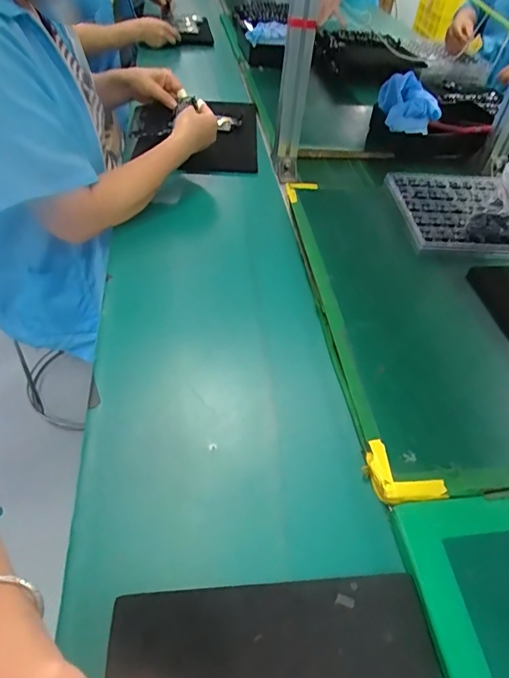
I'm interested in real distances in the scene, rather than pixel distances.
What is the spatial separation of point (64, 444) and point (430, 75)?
4.373 feet

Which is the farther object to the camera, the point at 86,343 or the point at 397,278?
the point at 86,343

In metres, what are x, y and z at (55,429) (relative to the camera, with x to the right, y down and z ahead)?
(-0.521, 0.238, 1.201)

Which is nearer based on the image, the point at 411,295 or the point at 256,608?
the point at 256,608

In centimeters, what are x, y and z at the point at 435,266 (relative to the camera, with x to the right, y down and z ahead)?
(26.5, -10.6, 67.0)

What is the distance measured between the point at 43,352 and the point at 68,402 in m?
0.19

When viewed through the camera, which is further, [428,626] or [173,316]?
[173,316]

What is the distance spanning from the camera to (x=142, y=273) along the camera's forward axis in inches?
25.13

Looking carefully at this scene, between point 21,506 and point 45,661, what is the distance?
39.02 inches

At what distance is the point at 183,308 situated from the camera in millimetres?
624

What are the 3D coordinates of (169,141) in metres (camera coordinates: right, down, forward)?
(-0.130, -0.302, 0.698)

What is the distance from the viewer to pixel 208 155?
0.88 meters

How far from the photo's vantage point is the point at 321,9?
4.350ft

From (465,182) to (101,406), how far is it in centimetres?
72.4

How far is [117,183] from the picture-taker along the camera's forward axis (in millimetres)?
633

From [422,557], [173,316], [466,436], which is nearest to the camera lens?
[422,557]

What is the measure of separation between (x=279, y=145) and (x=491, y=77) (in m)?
0.82

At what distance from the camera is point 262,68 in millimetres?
1134

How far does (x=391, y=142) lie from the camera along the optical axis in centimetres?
91.8

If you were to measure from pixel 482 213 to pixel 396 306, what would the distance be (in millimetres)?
233

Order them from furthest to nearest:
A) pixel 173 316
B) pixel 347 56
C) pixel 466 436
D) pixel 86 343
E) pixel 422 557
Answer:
pixel 347 56 > pixel 86 343 > pixel 173 316 > pixel 466 436 > pixel 422 557

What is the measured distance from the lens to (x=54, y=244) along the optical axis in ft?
2.28

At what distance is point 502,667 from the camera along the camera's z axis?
0.35 meters
